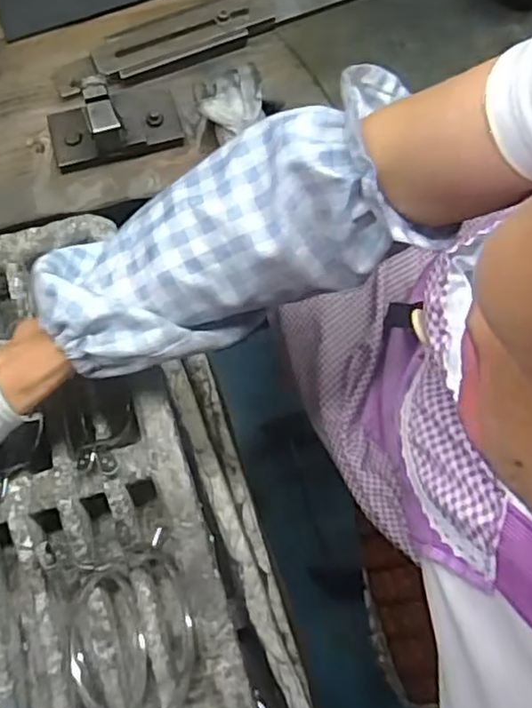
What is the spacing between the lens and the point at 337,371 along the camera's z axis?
67.1cm

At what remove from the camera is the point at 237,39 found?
26.54 inches

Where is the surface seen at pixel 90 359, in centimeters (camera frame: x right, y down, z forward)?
(-10.7, 0.1, 38.8)

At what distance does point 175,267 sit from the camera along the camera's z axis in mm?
385

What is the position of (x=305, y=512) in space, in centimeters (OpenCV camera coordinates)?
(6.5, 29.5, 138.1)

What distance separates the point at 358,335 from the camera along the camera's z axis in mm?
667

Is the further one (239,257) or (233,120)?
(233,120)

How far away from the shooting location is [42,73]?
647 millimetres

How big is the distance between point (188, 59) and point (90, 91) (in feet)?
0.452

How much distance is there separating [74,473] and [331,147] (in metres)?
0.274

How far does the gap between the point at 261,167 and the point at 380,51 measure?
0.418 m

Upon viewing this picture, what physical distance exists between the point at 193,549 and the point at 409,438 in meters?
0.170

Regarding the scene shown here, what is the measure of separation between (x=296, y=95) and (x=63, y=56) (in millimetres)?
261

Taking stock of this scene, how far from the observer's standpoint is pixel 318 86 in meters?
0.685

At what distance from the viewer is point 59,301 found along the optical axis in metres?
0.367

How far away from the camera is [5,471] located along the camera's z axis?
0.454 meters

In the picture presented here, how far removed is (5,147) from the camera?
2.059 feet

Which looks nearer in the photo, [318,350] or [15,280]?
[15,280]

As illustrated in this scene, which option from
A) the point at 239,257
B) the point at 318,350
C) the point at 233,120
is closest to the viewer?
the point at 239,257

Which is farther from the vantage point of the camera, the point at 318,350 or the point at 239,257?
the point at 318,350

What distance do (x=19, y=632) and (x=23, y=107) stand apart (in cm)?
49.9

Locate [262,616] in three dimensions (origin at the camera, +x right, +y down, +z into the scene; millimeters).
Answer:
(-9, 220, 619)

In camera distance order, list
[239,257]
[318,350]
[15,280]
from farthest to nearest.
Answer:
1. [318,350]
2. [15,280]
3. [239,257]
